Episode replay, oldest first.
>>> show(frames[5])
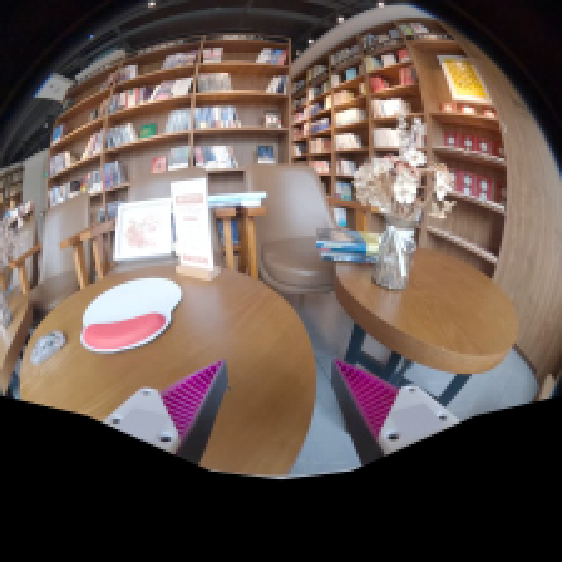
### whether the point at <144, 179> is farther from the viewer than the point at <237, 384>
yes

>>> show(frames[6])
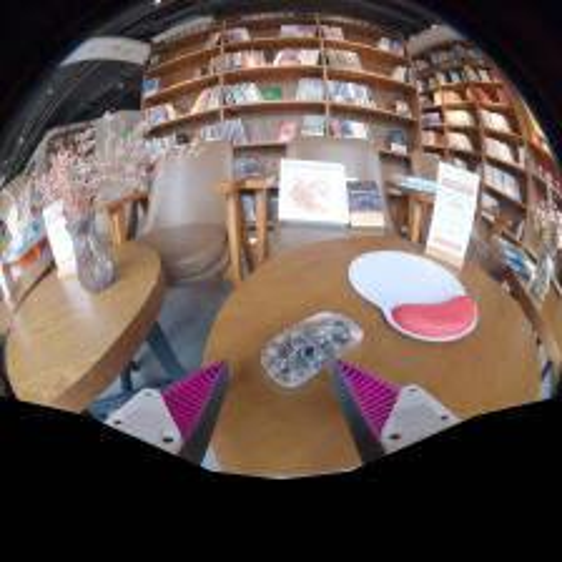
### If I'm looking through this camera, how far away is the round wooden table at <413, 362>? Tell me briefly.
20.1 centimetres from the camera.

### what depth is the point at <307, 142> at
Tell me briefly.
89.9 centimetres, roughly.

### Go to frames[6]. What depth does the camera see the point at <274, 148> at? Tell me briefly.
181.3 centimetres from the camera.

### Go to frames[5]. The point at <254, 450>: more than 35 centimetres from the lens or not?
no

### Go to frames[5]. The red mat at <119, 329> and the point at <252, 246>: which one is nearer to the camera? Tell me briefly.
the red mat at <119, 329>

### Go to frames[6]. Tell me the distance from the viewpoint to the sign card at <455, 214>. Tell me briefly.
About 35.2 centimetres from the camera.

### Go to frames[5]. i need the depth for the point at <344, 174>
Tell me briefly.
Estimated at 265.6 centimetres.

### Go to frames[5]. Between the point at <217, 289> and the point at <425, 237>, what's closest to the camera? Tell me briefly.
The point at <217, 289>, I think.

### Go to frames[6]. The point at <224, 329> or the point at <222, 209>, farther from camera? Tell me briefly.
The point at <222, 209> lies farther out.

